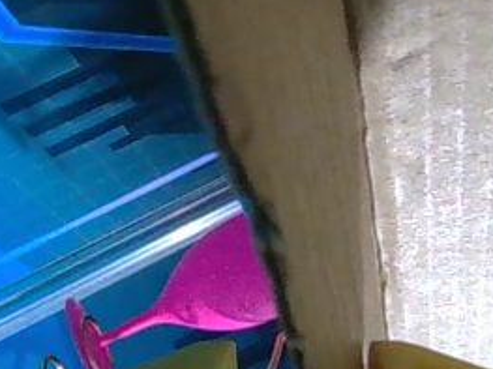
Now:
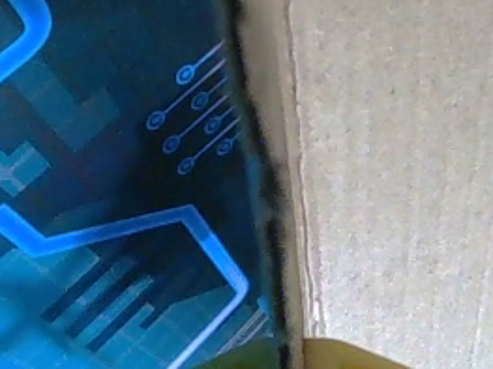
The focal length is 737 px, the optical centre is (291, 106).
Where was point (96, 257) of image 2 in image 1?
[76, 63]
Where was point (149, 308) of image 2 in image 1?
[123, 131]
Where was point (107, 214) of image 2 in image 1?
[99, 21]
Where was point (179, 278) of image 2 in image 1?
[163, 111]
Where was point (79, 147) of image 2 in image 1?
out of view
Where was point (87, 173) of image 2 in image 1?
out of view
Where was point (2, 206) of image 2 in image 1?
out of view
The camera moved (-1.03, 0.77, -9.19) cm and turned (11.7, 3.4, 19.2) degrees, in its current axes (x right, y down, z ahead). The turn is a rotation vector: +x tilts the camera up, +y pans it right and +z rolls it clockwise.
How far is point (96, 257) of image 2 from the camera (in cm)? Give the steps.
Match in image 1: (76, 63)
Lens distortion: small
Corrected for the turn = (76, 63) rotated by (-11.7, -3.4, -19.2) degrees = (47, 296)
Disparity in x = 47 - 96 = -49 px
Pixels from centre = 47 - 291 = -244 px
Depth = (focal length * move right - pixels from centre * move ahead) / disparity = (737 * (-1.03) - (-244) * (-9.19)) / (-49) = (-759.11 - 2242.36) / (-49) = -3001.47 / (-49) = 61.3 cm
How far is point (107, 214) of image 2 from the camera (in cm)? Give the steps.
Match in image 1: (99, 21)
Lens distortion: small
Corrected for the turn = (99, 21) rotated by (-11.7, -3.4, -19.2) degrees = (58, 246)
Disparity in x = 58 - 107 = -49 px
Pixels from centre = 58 - 291 = -233 px
Depth = (focal length * move right - pixels from centre * move ahead) / disparity = (737 * (-1.03) - (-233) * (-9.19)) / (-49) = (-759.11 - 2141.27) / (-49) = -2900.38 / (-49) = 59.2 cm
